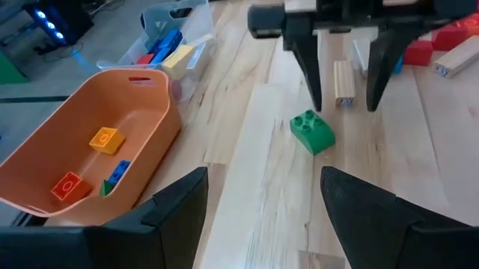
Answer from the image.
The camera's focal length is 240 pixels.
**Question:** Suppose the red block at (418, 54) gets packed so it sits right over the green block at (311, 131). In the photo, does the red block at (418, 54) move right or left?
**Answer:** left

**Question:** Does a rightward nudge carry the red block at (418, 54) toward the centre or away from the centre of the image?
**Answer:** away from the centre

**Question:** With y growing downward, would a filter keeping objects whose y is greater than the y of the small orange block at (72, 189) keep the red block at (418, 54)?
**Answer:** no

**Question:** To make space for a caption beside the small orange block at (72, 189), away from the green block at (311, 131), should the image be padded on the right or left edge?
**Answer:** left

